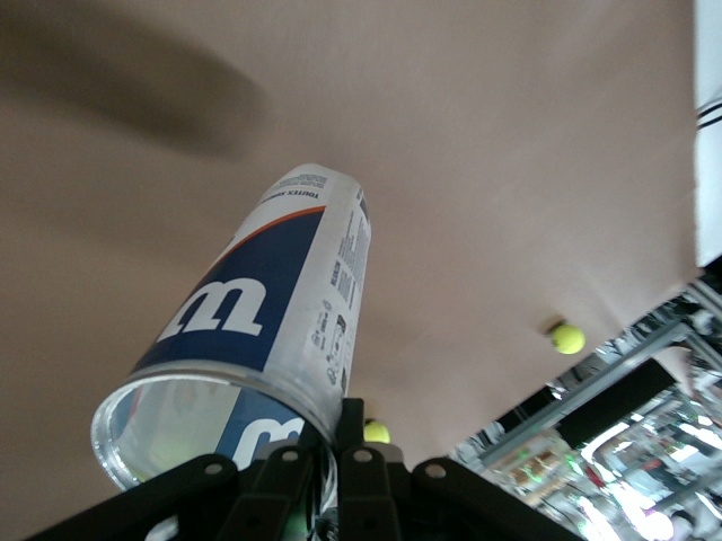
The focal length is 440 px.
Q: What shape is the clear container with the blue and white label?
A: It is a cylinder.
Q: camera to the point at column 61, row 371 distance pls
(in inches) Digits only.
A: 17.9
Q: Tell me if the can located at column 275, row 320 is beyond 3in from the camera.
A: yep
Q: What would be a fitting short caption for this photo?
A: Black gripper at a clear labeled container
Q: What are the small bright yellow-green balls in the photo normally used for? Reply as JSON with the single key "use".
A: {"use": "playing tennis"}
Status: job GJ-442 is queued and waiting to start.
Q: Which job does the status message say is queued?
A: Job GJ-442
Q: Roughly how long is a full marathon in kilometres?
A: A full marathon is about 42.2 kilometres long.
